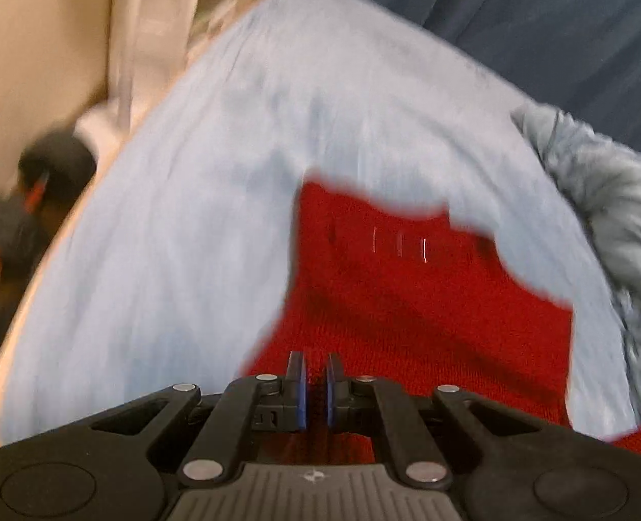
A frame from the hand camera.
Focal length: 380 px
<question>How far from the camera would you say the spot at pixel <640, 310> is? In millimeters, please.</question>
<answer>About 646 millimeters</answer>
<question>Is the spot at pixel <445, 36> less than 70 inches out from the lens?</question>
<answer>Yes</answer>
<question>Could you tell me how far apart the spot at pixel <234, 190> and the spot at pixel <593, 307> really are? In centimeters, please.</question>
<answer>About 75.1 centimeters</answer>
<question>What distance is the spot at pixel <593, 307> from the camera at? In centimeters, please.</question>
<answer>About 66.5 centimeters</answer>
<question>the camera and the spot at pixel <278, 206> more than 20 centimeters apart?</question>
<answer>Yes</answer>
